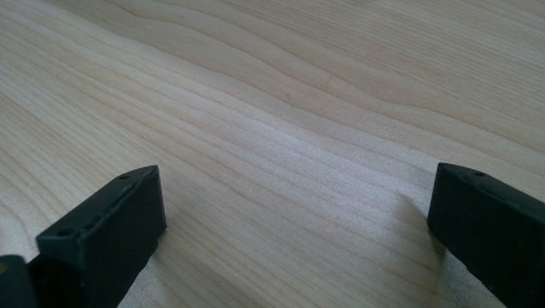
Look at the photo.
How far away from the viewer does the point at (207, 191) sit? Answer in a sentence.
From the lens, the point at (207, 191) is about 10.4 cm away.
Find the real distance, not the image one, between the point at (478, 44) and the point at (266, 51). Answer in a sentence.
Between the point at (478, 44) and the point at (266, 51), the distance is 10.6 cm.
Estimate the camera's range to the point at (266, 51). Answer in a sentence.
The camera's distance to the point at (266, 51) comes out to 13.6 cm.
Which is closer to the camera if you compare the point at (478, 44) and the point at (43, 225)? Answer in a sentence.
Weighing the point at (478, 44) against the point at (43, 225) for camera distance, the nearer is the point at (43, 225).
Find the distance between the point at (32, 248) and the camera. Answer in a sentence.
The point at (32, 248) has a depth from the camera of 9.4 cm.
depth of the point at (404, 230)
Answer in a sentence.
From where the picture was taken, the point at (404, 230) is about 9.8 cm away.
